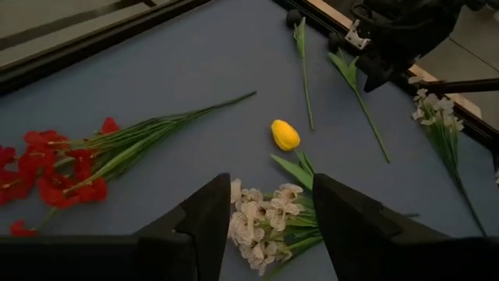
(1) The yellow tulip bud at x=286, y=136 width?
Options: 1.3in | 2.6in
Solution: 1.3in
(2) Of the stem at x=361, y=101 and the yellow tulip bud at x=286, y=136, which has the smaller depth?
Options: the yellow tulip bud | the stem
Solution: the yellow tulip bud
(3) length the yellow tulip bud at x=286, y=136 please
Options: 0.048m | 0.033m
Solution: 0.048m
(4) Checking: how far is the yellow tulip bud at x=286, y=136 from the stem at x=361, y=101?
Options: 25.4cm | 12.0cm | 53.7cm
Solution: 25.4cm
